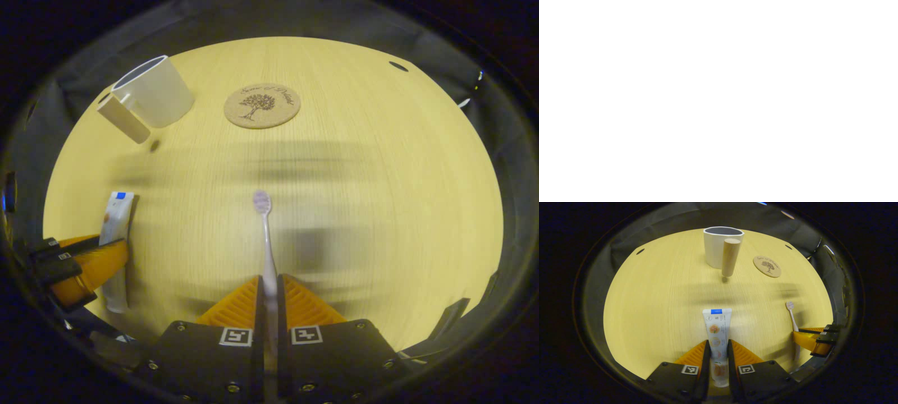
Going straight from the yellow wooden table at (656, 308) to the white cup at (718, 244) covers 18.8 cm.
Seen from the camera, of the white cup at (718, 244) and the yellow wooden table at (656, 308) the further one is the yellow wooden table.
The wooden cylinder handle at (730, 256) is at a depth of 11.0 cm.
